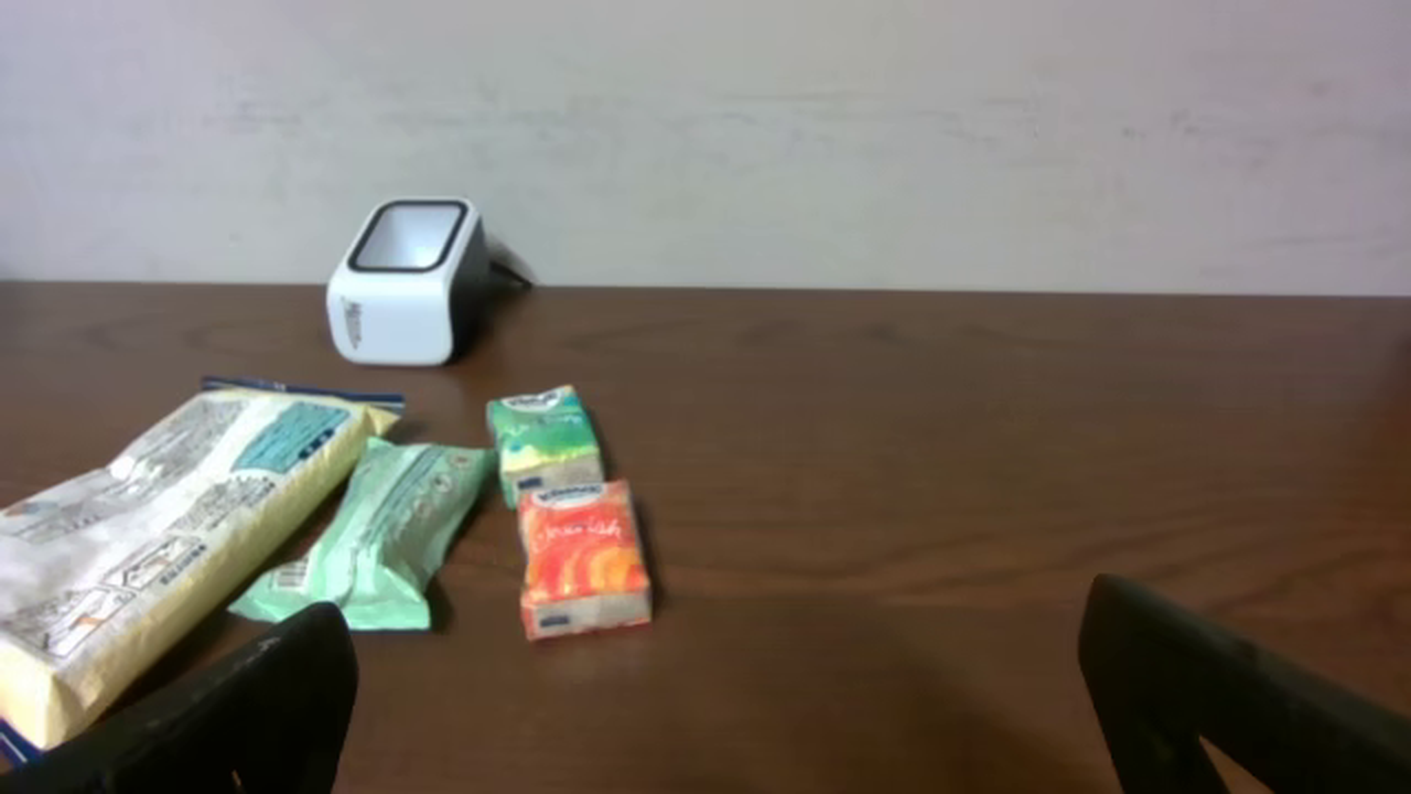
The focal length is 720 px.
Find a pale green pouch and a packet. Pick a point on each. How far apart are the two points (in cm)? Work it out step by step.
Pale green pouch: pixel (375, 559), depth: about 29.2 cm
Packet: pixel (585, 594), depth: about 28.7 cm
Offset across the image: about 8.8 cm
Depth offset = 29.2 - 28.7 = 0.5 cm
Total distance = sqrt(offset across the image^2 + depth offset^2) = sqrt(8.8^2 + 0.5^2) = 8.8 cm
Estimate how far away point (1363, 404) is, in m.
0.440
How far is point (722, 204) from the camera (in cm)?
57.7
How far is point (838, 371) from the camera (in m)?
0.488
